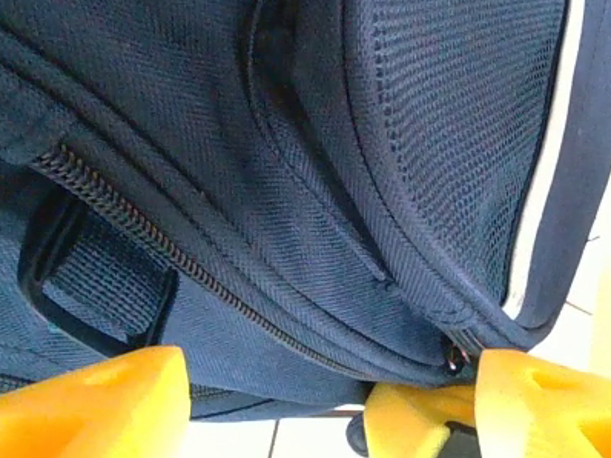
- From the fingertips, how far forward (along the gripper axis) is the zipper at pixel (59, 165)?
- 8mm.
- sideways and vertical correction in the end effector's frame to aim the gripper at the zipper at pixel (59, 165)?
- Left: 39mm; up: 32mm.
